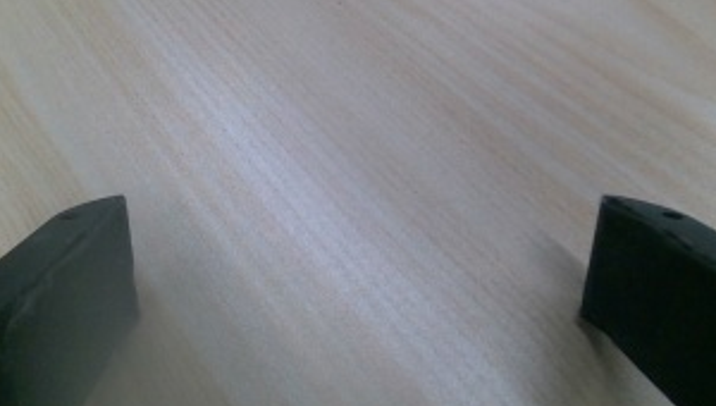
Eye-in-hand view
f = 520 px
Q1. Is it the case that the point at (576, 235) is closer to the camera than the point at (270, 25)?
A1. Yes

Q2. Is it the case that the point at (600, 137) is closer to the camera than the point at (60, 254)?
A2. No

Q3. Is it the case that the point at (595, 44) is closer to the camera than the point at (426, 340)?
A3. No

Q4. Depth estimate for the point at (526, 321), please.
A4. 4.0 inches

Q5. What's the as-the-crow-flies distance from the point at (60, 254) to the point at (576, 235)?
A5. 3.7 inches

